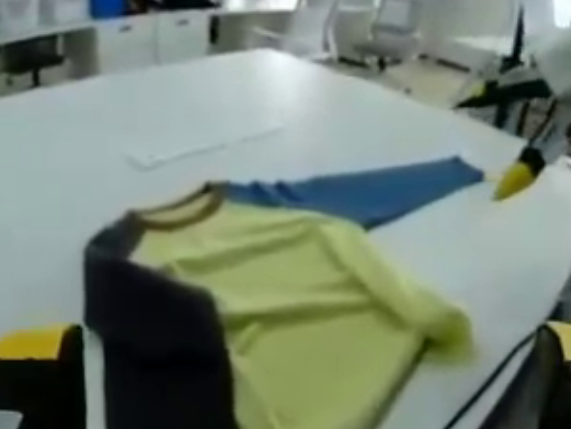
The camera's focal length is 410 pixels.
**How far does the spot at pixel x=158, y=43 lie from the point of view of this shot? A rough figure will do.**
Around 233 cm.

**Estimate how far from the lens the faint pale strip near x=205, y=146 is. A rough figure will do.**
Somewhere near 70 cm.

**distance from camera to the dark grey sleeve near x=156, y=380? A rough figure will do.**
Close to 31 cm.

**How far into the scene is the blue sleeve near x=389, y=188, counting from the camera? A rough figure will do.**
Maybe 60 cm.

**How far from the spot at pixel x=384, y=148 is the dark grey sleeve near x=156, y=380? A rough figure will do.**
58 cm or so.

